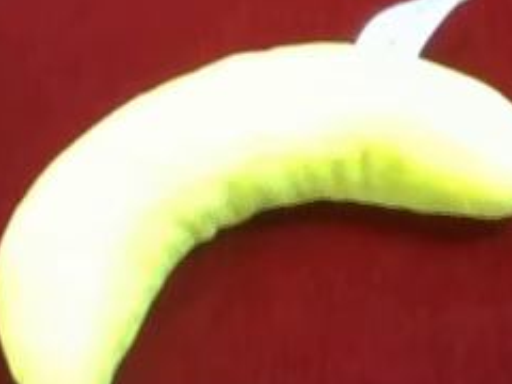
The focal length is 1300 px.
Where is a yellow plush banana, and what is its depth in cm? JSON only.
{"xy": [250, 156], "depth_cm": 37.2}
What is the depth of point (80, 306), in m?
0.370
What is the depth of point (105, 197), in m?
0.378
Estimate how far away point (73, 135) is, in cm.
44.9
